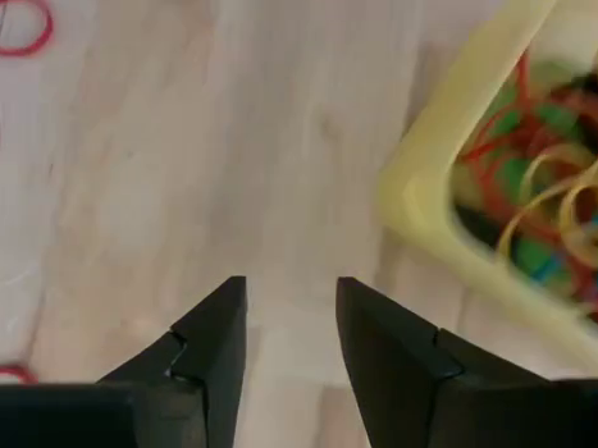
Relative to where the hand is now, is the small yellow plastic bin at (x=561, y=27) left or right? right
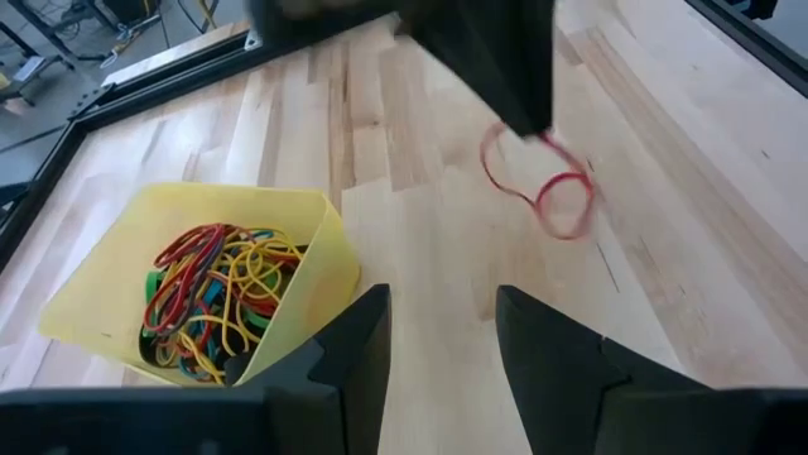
Relative to where the hand is now, is the small yellow plastic bin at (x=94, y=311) left or right? left
